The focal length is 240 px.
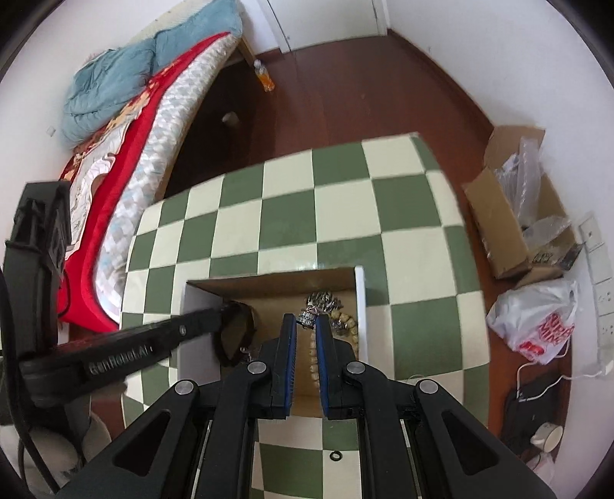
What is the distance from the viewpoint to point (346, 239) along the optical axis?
27.0 cm

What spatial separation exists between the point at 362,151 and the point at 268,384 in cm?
32.1

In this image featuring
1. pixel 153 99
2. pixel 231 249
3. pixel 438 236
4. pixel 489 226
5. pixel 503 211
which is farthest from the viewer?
pixel 153 99

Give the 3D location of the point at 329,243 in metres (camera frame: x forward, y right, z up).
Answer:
(0.275, 0.029, 0.020)

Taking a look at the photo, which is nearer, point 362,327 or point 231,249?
point 362,327

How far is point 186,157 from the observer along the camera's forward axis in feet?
3.94

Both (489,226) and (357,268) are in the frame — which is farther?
(489,226)

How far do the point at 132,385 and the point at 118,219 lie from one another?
377mm

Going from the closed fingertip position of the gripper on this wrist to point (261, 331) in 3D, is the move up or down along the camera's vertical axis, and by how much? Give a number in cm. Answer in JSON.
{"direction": "down", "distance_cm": 4.5}

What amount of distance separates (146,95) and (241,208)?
1235 millimetres

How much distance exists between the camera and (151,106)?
592mm

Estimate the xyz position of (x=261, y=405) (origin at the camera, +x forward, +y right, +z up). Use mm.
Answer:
(64, -14, -45)

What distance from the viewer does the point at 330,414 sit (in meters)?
0.06

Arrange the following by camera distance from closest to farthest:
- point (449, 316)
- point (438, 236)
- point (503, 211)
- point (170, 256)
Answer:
point (449, 316), point (438, 236), point (170, 256), point (503, 211)

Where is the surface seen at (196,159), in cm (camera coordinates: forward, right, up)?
(116.0, -62.2, 58.0)

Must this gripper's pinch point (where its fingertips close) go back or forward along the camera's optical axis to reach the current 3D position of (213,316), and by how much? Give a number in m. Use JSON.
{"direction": "forward", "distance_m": 0.040}

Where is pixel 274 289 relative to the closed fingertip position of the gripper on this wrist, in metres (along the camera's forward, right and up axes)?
(0.116, -0.033, 0.006)

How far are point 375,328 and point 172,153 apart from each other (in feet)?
2.33

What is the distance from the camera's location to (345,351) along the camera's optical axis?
92 mm

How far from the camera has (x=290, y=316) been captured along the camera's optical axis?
118mm

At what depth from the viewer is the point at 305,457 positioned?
19.8cm

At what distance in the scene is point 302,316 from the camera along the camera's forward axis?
250 millimetres

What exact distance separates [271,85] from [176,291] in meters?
1.47

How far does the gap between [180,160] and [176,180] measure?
179 millimetres

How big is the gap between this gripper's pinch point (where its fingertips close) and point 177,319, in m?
0.09

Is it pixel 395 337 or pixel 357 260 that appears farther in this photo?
pixel 357 260

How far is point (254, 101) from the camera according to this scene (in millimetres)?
1220
